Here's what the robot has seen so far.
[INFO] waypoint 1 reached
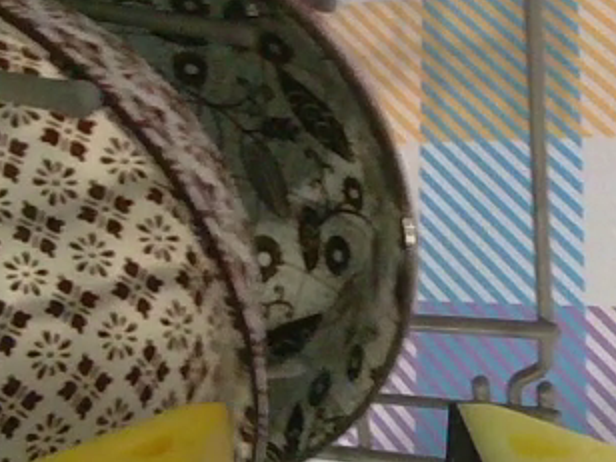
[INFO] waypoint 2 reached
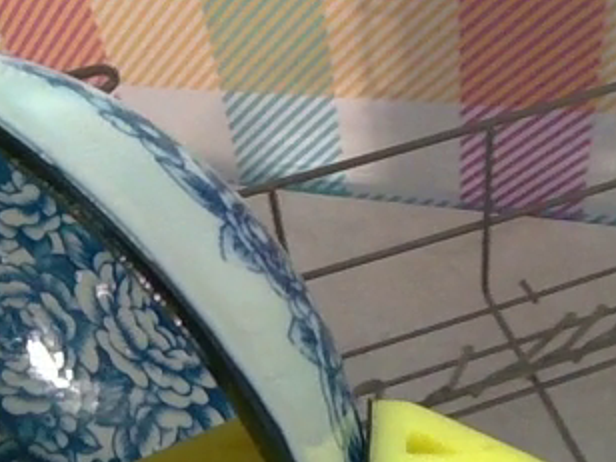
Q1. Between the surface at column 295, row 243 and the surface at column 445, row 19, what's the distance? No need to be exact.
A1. 19 centimeters

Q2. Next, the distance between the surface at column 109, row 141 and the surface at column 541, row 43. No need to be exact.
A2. 45 centimeters

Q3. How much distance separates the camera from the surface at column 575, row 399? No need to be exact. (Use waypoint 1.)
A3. 40 centimeters

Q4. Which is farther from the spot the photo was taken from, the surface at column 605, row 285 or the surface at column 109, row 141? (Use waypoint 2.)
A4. The surface at column 605, row 285

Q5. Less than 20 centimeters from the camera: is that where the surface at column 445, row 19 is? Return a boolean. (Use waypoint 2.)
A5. False

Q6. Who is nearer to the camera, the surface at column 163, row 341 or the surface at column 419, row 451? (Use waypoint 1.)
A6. The surface at column 163, row 341

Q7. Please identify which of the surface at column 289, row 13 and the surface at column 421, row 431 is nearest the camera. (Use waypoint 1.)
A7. The surface at column 289, row 13

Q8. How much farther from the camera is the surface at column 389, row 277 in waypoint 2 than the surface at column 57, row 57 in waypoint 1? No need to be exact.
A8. 43 centimeters

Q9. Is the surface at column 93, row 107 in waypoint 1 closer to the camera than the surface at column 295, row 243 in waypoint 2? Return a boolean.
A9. True

